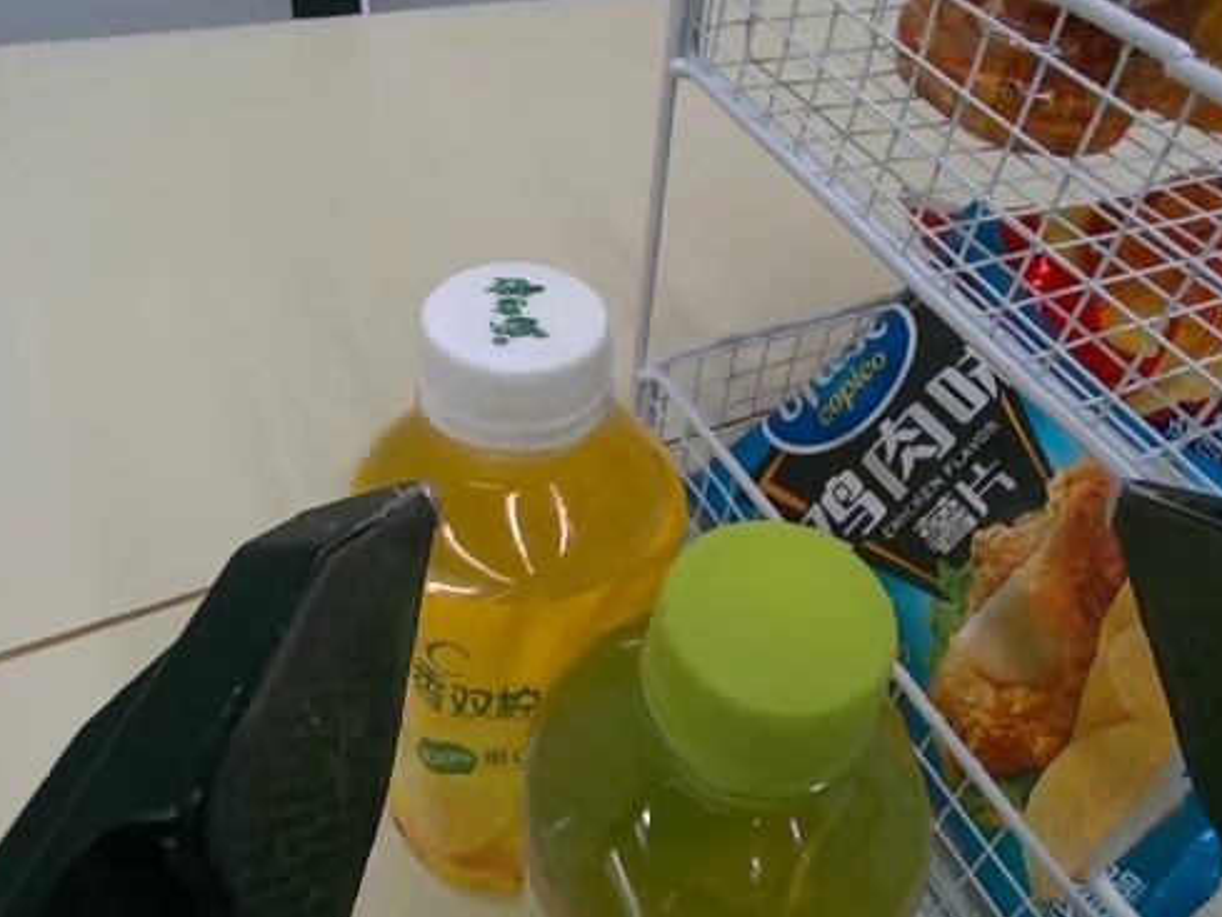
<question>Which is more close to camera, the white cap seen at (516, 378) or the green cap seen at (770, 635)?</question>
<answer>the green cap</answer>
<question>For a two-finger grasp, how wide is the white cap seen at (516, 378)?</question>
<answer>28 mm</answer>
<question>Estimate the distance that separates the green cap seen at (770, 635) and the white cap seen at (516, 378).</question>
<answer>55 mm</answer>
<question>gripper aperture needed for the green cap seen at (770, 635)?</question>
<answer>28 mm</answer>
